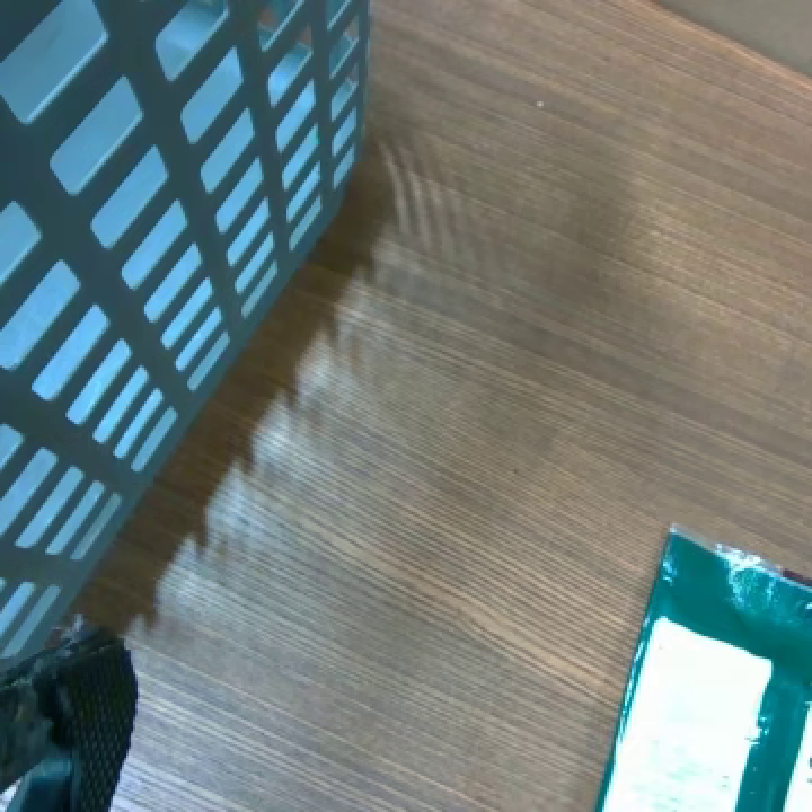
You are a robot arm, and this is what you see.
If the package had to be moved to sit on the centre marker, should it go left or right?
A) right
B) left
B
Is a small rightward camera yaw a good way to centre the grey basket at (75, 156)?
A) no
B) yes
A
Because of the package, which side of the frame is the risky lane, left or right?
A) right
B) left
A
